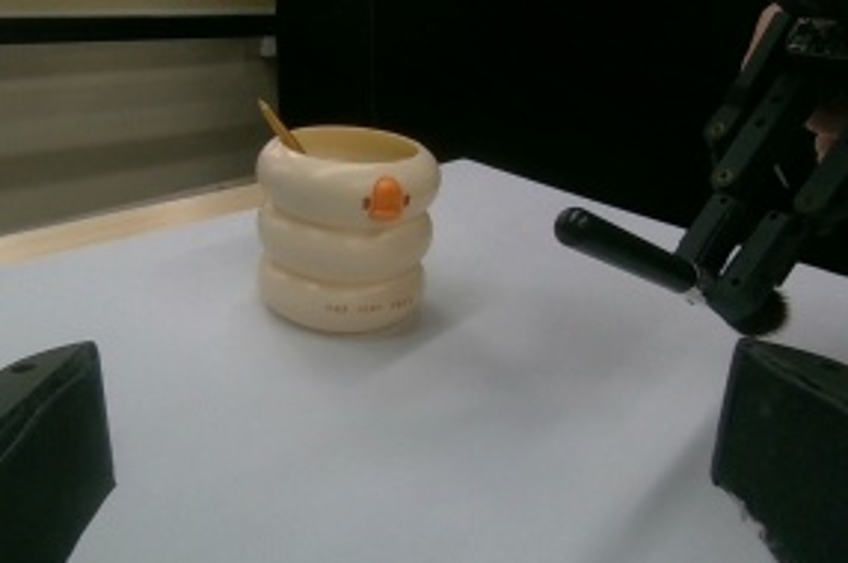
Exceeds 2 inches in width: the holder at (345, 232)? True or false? true
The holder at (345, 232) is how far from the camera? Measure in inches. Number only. 13.4
